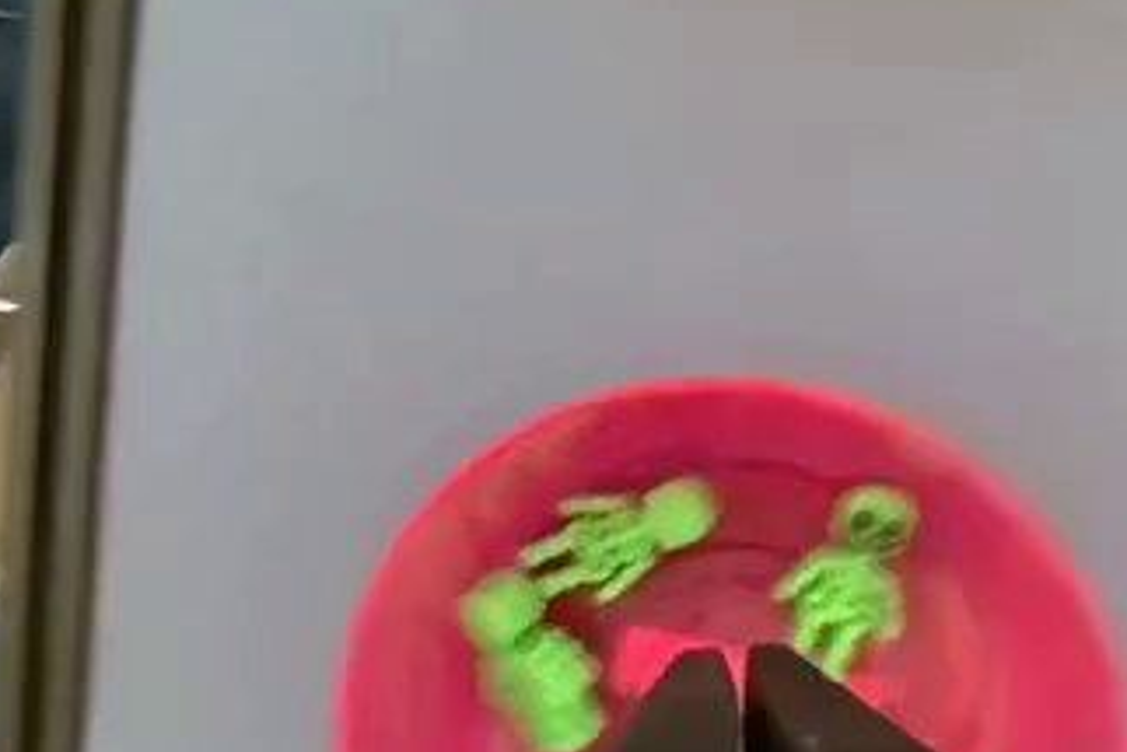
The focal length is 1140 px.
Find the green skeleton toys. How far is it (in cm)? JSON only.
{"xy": [848, 571], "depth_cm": 18.7}
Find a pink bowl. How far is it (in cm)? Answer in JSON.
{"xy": [1044, 722], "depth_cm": 18.1}
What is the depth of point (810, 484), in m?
0.19
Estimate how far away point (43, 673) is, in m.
0.24
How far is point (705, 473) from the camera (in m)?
0.20
